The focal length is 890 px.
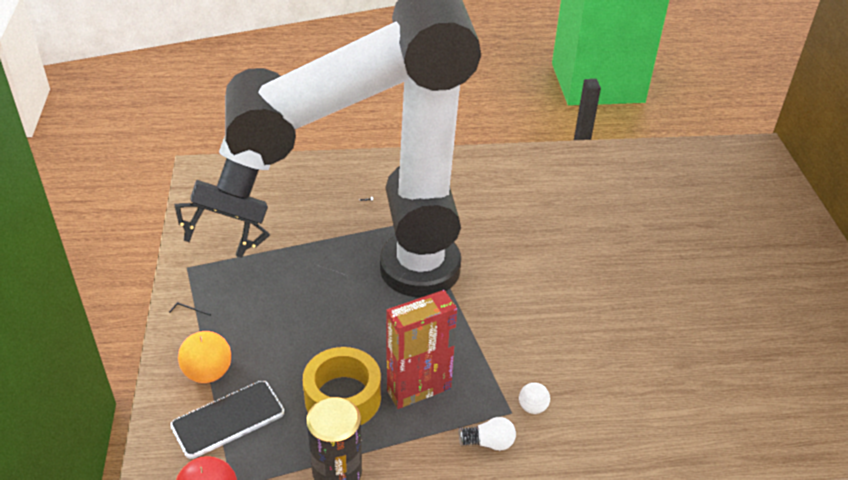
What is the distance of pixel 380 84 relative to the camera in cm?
120.6

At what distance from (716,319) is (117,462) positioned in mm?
1385

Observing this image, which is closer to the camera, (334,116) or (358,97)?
(358,97)

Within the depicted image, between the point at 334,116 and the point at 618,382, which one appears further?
the point at 334,116

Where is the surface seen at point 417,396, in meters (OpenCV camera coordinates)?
(-0.009, 0.221, 1.265)

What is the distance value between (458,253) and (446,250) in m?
0.020

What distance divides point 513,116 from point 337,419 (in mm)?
2162

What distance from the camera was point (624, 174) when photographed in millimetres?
1676

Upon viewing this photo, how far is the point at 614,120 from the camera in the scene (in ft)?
10.229

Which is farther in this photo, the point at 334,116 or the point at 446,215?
the point at 334,116

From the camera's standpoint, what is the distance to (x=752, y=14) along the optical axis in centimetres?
371.1

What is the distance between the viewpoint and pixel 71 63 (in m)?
3.294

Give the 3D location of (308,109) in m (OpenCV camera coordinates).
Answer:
(-0.162, -0.183, 1.254)

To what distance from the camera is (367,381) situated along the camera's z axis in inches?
50.19

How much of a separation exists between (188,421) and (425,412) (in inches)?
12.88

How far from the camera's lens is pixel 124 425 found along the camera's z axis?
2.129 m

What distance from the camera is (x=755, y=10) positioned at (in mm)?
3737
